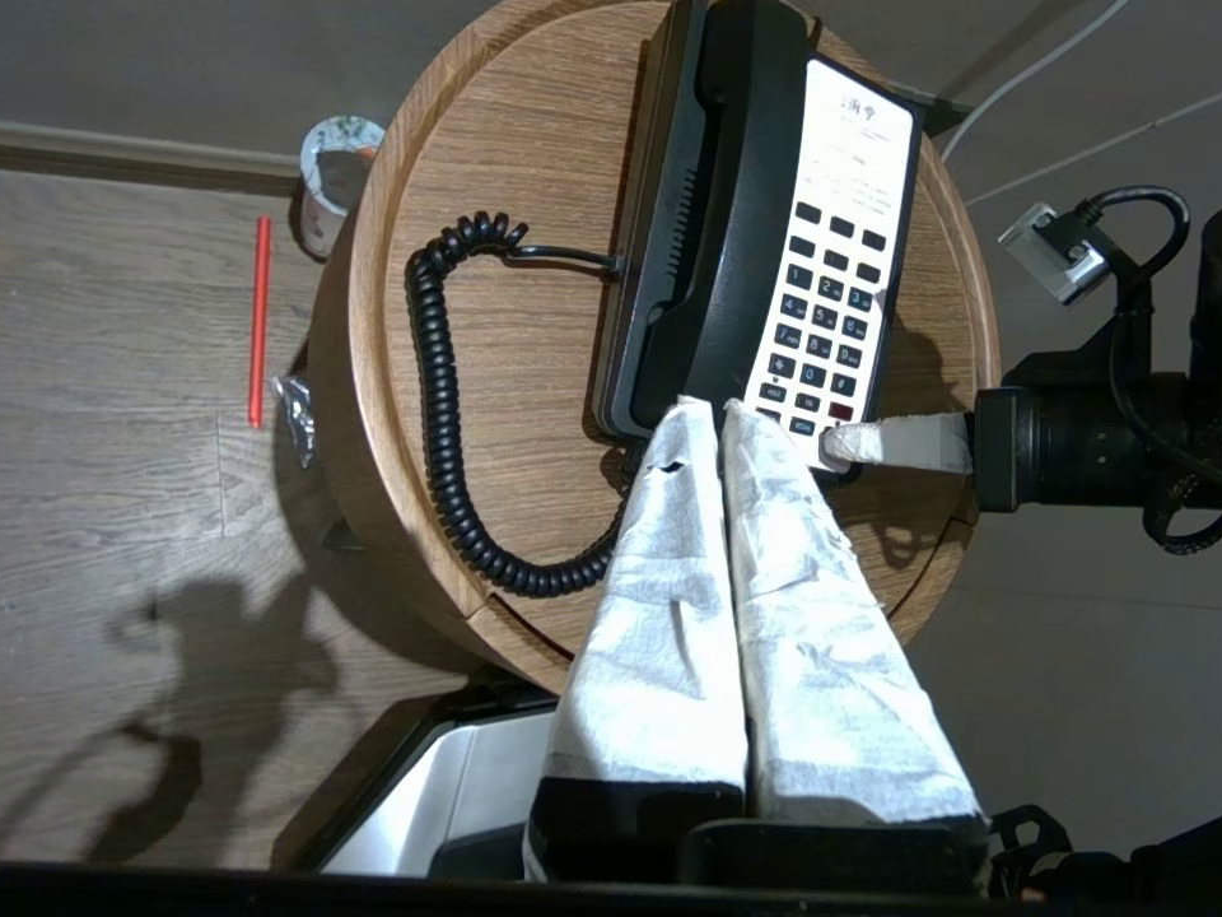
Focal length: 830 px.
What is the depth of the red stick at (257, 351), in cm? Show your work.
Real size ≈ 23.6 cm
Edge pixels: (253, 427), (265, 216)
Size in pixels = sqrt((265 - 253)^2 + (427 - 216)^2) = 211 px
Distance from the camera = focal length * real size / size in pixels = 830 * 23.6 / 211 = 92.8 cm
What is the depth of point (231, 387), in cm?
88.7
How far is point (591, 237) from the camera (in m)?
0.425
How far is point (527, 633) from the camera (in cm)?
38.5
